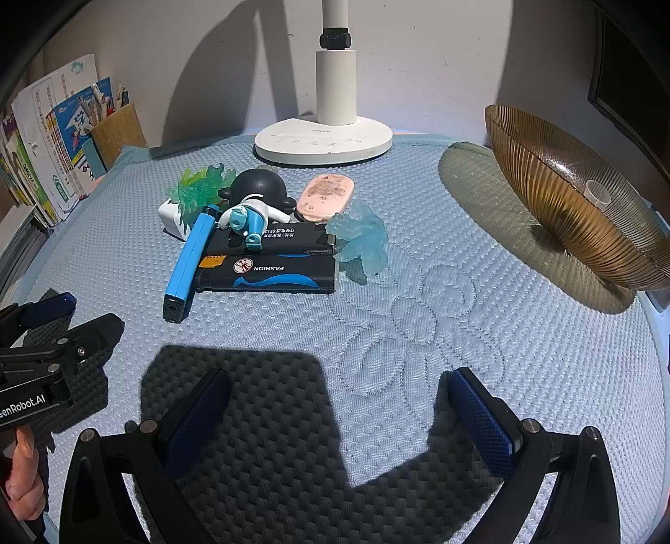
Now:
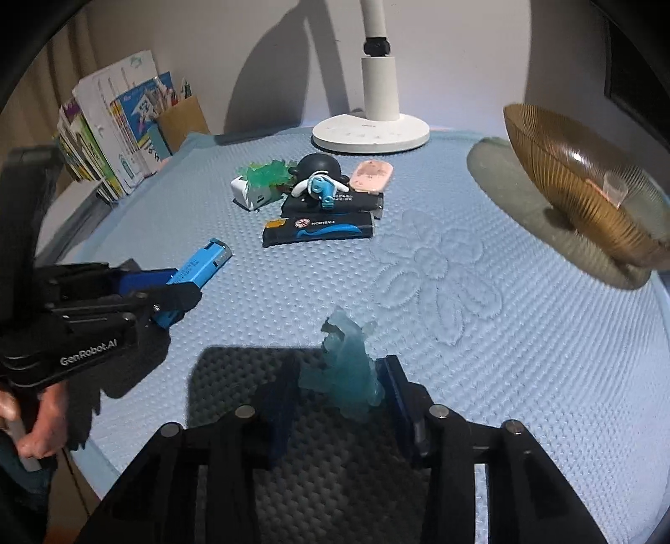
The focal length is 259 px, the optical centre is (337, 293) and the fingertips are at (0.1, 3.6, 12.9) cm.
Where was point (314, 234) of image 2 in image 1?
[256, 285]
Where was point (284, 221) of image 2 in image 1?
[222, 260]
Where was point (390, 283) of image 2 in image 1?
[363, 358]
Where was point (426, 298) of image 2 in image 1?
[414, 375]
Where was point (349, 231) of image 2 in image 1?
[299, 284]
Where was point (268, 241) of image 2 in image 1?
[201, 287]
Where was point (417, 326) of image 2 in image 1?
[405, 417]
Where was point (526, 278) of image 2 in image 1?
[527, 326]
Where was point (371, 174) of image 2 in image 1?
[325, 194]
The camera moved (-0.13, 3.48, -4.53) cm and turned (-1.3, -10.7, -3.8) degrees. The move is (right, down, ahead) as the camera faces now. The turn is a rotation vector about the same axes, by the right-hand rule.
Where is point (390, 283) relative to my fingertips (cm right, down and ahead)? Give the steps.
Same point in image 1: (363, 358)
Lens distortion: small
Without the rotation = (363, 358) rotated by (1.3, 10.7, 3.8) degrees = (409, 357)
Parallax in y = 357 - 283 = 74 px
Pixels from centre = 357 - 293 = 64 px
Depth = (focal length * move down - pixels from centre * move ahead) / parallax = (259 * 3.48 - 64 * (-4.53)) / 74 = (901.32 - (-289.92)) / 74 = 1191.24 / 74 = 16.1 cm
Right of the camera = (x - centre x) * depth / focal length = (390 - 337) * 16.1 / 259 = 3.3 cm
Down from the camera = (y - centre y) * depth / focal length = (283 - 293) * 16.1 / 259 = -0.6 cm
Offset = (right, down, depth) - fingertips = (3.3, -0.6, 16.1) - (0.1, 3.6, 12.9) = (3.2, -4.2, 3.2) cm
Between the fingers? no
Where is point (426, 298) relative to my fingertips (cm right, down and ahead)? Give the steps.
Same point in image 1: (414, 375)
Lens distortion: small
Without the rotation = (414, 375) rotated by (1.3, 10.7, 3.8) degrees = (464, 381)
Parallax in y = 381 - 298 = 83 px
Pixels from centre = 381 - 293 = 88 px
Depth = (focal length * move down - pixels from centre * move ahead) / parallax = (259 * 3.48 - 88 * (-4.53)) / 83 = (901.32 - (-398.64)) / 83 = 1299.96 / 83 = 15.7 cm
Right of the camera: about 5.7 cm
Down from the camera: about 0.3 cm
Offset = (right, down, depth) - fingertips = (5.7, 0.3, 15.7) - (0.1, 3.6, 12.9) = (5.6, -3.3, 2.8) cm
Between the fingers? no
